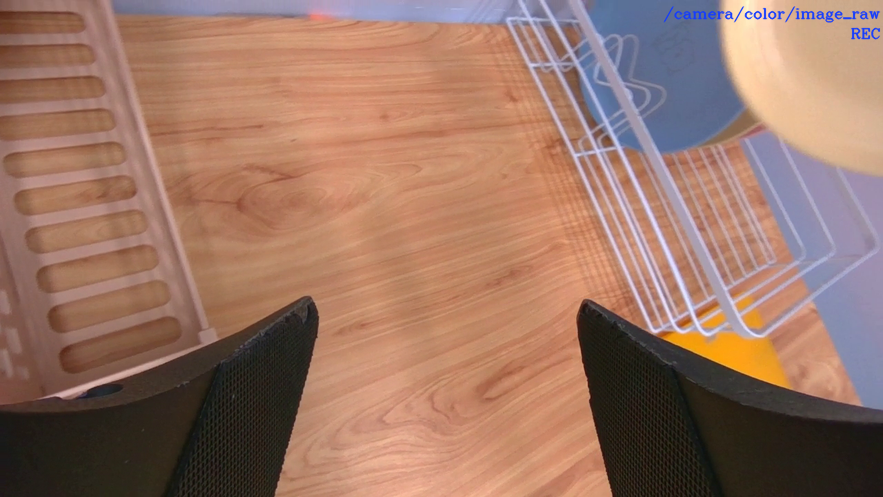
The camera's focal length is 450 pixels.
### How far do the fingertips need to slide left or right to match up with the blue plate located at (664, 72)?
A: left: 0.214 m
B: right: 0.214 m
B

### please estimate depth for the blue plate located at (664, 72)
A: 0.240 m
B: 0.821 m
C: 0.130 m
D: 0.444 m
D

